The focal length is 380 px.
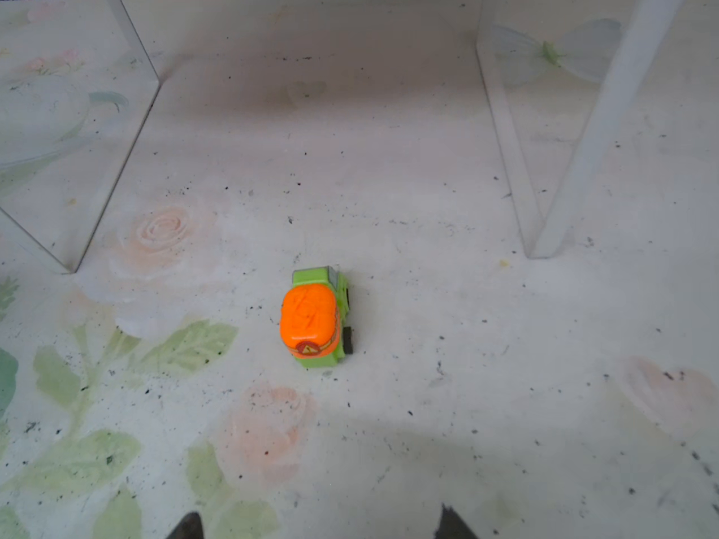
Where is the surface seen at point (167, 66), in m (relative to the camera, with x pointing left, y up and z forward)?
(0.184, 0.178, 0.367)

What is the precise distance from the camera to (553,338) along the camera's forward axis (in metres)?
0.189

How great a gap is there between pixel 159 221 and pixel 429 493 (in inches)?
8.88

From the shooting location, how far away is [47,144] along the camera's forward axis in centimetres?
31.5

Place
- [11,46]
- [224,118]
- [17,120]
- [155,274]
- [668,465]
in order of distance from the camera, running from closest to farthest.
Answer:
[668,465] < [155,274] < [224,118] < [17,120] < [11,46]

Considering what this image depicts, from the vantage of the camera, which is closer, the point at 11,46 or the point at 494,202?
the point at 494,202

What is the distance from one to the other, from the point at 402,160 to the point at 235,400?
0.589 ft

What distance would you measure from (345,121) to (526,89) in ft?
0.425

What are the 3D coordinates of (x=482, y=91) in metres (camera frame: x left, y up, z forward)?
(-0.087, 0.118, 0.304)

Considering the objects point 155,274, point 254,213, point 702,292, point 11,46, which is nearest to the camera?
point 702,292

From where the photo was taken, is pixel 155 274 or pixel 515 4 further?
pixel 515 4

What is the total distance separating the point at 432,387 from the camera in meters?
0.177

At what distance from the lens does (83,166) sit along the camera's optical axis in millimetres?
293

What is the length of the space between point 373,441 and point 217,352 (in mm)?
92

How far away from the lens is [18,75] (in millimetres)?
388

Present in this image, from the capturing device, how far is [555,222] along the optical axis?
192 millimetres

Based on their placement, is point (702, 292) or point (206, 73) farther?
point (206, 73)

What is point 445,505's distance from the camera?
0.149 m

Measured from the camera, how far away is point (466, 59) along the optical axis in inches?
12.99

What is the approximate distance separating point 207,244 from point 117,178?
0.361ft

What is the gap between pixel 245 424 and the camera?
0.170 meters

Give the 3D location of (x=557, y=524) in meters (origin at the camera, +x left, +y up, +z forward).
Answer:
(-0.075, -0.092, 0.145)

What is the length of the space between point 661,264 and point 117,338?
0.955ft
